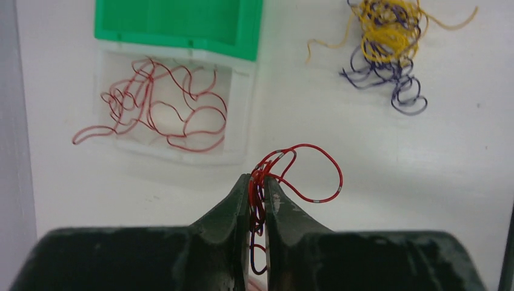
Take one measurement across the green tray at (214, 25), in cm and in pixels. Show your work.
Real size ~ 18.4 cm
Edges: (95, 19), (259, 30)
Size in pixels = sqrt((259 - 95)**2 + (30 - 19)**2) = 164 px
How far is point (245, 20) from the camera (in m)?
0.285
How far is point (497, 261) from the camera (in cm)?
29.1
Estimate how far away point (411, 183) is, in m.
0.303
